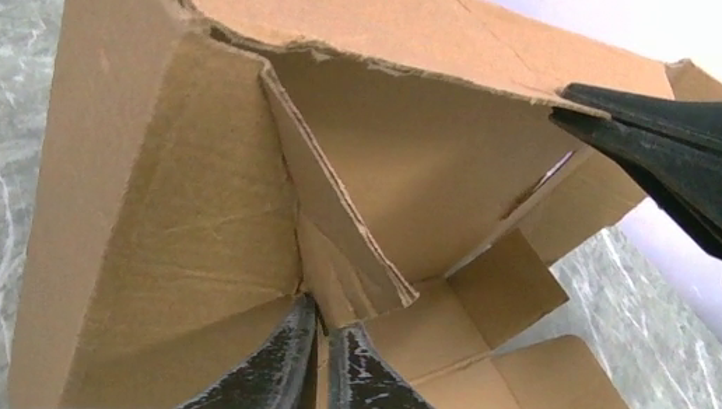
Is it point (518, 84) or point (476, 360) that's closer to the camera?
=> point (518, 84)
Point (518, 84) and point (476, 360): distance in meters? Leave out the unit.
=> 0.221
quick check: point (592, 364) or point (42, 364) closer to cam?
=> point (42, 364)
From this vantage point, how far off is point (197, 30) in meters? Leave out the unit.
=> 0.100
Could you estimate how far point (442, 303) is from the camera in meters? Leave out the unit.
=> 0.373
